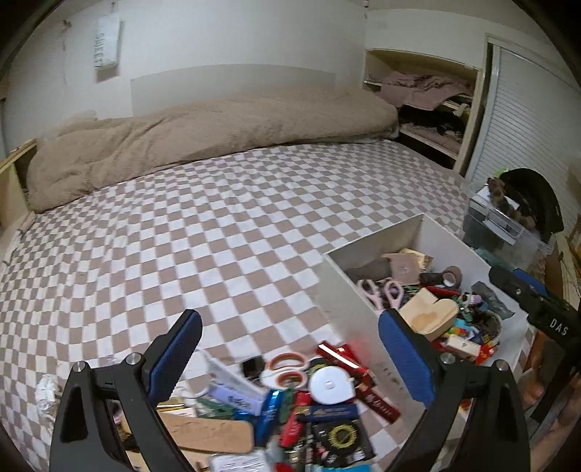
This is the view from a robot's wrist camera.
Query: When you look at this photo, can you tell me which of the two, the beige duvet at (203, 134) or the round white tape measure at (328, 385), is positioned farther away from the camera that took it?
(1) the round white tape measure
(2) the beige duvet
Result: 2
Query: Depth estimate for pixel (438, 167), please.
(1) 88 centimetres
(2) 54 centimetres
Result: 1
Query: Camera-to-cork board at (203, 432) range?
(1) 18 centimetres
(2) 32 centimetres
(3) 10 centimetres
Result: 1
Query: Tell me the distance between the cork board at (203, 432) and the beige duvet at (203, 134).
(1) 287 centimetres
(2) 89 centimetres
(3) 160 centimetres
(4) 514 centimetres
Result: 2
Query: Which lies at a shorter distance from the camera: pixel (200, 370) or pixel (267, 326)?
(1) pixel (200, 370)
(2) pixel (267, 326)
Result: 1
